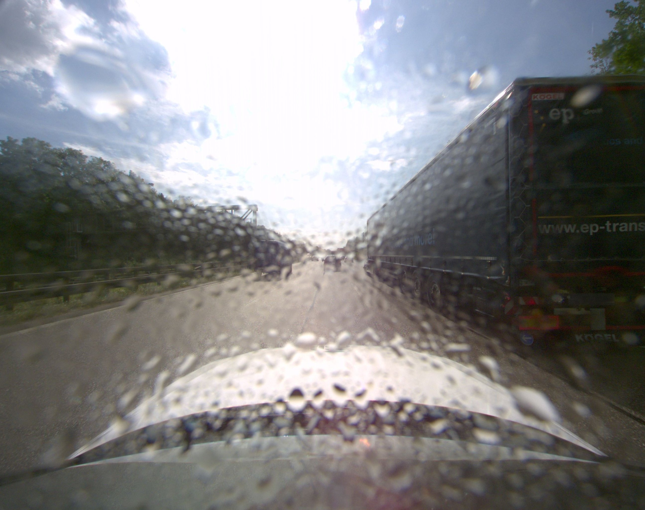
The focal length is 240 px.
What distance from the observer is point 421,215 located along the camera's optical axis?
6.87m

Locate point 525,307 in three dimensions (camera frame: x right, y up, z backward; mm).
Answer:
(2818, -757, -3420)

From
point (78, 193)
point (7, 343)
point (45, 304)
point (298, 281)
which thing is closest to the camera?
point (7, 343)

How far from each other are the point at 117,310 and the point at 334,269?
57.1ft

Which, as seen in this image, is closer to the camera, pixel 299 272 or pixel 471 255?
pixel 471 255

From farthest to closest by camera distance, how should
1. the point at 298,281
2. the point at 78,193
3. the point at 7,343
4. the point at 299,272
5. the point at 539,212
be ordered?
the point at 78,193 → the point at 299,272 → the point at 298,281 → the point at 7,343 → the point at 539,212

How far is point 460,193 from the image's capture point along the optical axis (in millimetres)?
4828

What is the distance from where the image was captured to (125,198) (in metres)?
38.5

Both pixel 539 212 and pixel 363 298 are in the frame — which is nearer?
pixel 539 212

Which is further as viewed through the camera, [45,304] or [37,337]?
[45,304]

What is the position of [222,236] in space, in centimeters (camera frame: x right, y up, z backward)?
(-3318, 521, -7621)

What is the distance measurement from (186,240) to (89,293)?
5601cm

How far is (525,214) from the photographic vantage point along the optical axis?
3.25 meters

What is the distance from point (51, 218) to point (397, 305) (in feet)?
136

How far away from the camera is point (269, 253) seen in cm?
1630

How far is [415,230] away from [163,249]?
203ft

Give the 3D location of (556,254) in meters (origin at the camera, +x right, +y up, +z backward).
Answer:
(2.91, -0.02, -3.07)

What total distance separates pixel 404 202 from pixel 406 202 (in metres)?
0.26

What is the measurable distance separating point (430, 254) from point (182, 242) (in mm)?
62196

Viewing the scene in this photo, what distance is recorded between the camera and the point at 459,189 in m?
4.95

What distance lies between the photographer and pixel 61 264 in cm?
2880

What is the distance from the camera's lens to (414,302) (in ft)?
25.0

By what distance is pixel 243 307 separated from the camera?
732 centimetres
